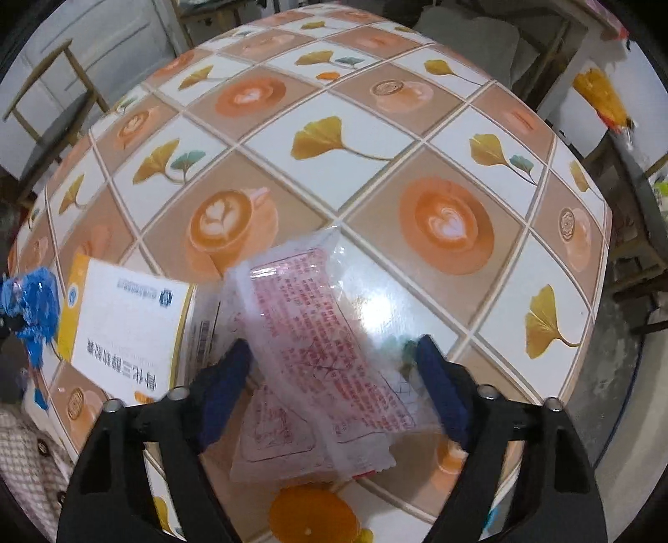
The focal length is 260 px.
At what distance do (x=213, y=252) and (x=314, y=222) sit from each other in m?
0.063

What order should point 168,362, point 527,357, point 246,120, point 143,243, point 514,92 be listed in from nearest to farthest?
point 168,362, point 527,357, point 143,243, point 246,120, point 514,92

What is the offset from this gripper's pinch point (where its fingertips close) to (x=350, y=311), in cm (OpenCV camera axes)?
(0.9, -1.9, 0.1)

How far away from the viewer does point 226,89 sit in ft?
0.623

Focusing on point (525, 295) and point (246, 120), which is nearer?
point (525, 295)

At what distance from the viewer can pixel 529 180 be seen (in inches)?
6.28

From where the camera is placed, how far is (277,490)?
0.337 ft

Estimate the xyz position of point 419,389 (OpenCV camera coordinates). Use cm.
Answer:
(4.5, 5.7, 11.5)

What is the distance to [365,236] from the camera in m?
0.145

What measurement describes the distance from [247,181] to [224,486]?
0.195m

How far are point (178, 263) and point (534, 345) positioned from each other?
0.767ft

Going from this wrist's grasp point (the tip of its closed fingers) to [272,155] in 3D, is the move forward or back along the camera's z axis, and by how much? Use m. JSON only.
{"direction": "forward", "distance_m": 0.033}

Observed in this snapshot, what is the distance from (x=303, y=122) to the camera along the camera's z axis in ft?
0.564

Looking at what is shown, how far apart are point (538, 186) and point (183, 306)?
269mm

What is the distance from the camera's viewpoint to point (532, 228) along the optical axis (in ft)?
0.481

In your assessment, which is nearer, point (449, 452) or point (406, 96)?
point (449, 452)

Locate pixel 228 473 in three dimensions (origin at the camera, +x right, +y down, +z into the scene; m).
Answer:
(-0.058, 0.112, 0.106)

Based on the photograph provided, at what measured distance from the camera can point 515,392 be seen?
0.381ft

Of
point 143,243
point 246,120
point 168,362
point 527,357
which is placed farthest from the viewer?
point 246,120

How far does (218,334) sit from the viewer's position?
0.122m

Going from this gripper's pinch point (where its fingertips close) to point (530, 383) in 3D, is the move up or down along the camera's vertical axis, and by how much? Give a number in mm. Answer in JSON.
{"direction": "down", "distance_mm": 32}

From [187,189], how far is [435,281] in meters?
0.176

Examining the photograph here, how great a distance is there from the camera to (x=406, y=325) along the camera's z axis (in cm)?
13.1

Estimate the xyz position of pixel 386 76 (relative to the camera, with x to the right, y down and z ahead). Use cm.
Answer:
(5.5, -19.8, 19.3)

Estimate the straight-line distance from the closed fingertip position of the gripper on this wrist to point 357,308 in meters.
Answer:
0.024

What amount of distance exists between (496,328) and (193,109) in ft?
0.998

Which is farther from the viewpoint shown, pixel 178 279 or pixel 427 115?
pixel 427 115
